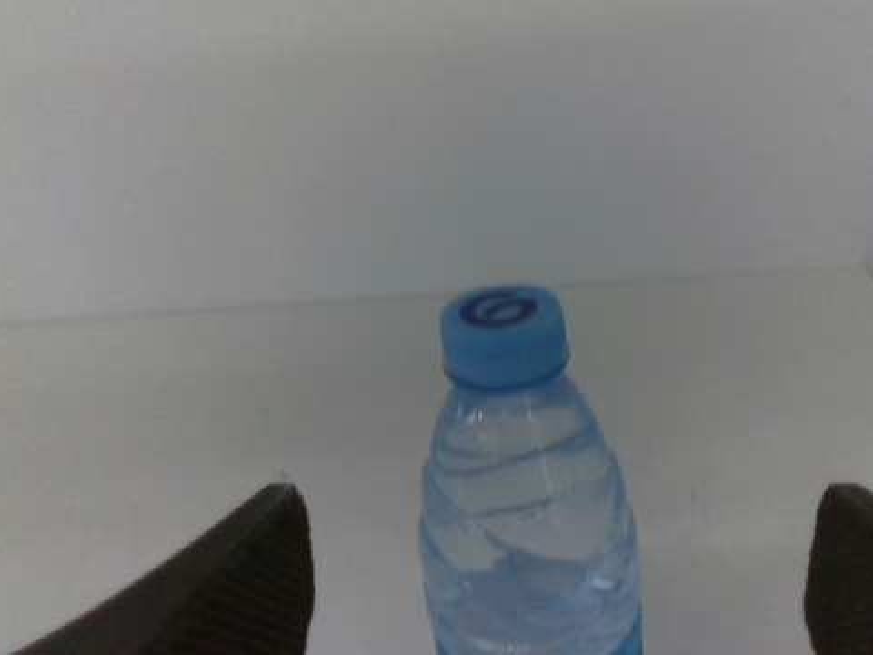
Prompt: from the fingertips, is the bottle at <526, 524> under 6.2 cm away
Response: No

